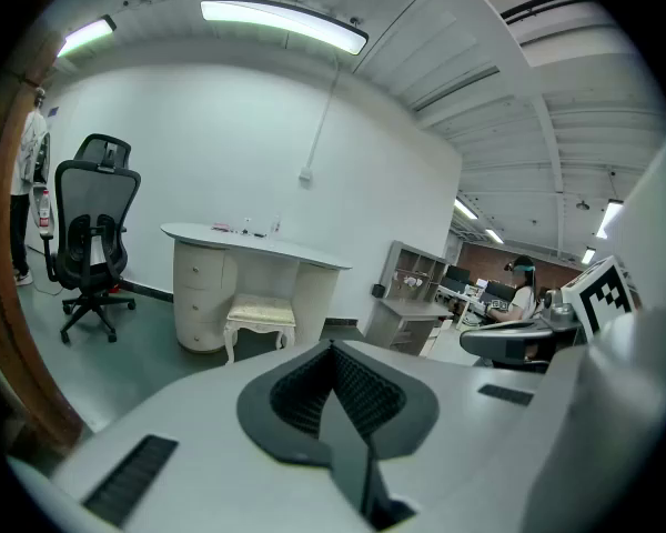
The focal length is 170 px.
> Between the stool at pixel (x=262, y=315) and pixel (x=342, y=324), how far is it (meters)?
It's about 1.173 m.
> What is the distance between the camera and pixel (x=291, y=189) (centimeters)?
Pixel (x=291, y=189) sits about 122.0 cm away.
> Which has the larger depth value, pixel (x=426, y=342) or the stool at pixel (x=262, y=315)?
My answer is pixel (x=426, y=342).
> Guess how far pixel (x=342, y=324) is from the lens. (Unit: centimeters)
Around 180.7 cm.
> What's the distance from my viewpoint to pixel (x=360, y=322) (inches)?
73.7 in.
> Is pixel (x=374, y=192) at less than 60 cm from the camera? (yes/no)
no
